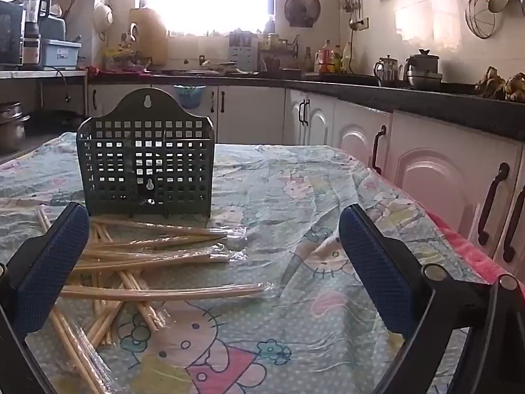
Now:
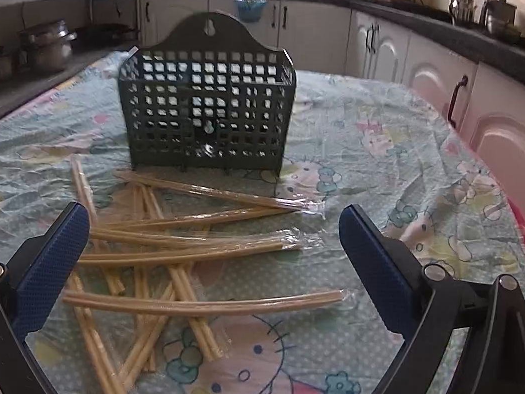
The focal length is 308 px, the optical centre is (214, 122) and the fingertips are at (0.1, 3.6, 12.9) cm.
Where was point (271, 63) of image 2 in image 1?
[198, 128]
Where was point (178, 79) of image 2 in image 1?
[123, 143]
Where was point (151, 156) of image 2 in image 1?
[102, 205]
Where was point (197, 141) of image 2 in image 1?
[140, 196]
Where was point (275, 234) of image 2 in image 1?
[207, 250]
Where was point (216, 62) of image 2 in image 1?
[153, 130]
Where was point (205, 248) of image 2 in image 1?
[150, 258]
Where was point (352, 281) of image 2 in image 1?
[273, 279]
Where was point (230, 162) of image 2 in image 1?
[168, 208]
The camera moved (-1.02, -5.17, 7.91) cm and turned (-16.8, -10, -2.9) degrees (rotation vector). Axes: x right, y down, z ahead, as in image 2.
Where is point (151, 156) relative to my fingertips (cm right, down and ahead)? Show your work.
Match in image 1: (102, 205)
Lens distortion: too large to triangulate
Estimated depth ~ 33.8 cm
Right of the camera ~ -7.1 cm
Down from the camera ~ 3.8 cm
Offset = (right, down, depth) - fingertips = (-7.1, 3.8, 33.8) - (0.1, 3.6, 12.9) = (-7.2, 0.2, 20.9) cm
Between the fingers? no
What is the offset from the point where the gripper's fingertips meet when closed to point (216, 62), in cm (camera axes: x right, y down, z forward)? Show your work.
Match in image 1: (153, 130)
Lens distortion: small
Without the rotation = (153, 130) rotated by (16.8, 10, 2.9) degrees = (209, 36)
Shift in y = 36 - 62 = -26 px
Pixels from centre = 36 - 122 = -86 px
Depth = (focal length * move down - pixels from centre * move ahead) / shift = (308 * (-5.17) - (-86) * 7.91) / (-26) = (-1592.36 - (-680.26)) / (-26) = -912.1 / (-26) = 35.1 cm
Right of the camera ~ 0.1 cm
Down from the camera ~ -6.9 cm
Offset = (right, down, depth) - fingertips = (0.1, -6.9, 35.1) - (0.1, 3.6, 12.9) = (0.0, -10.5, 22.2) cm
Between the fingers? no
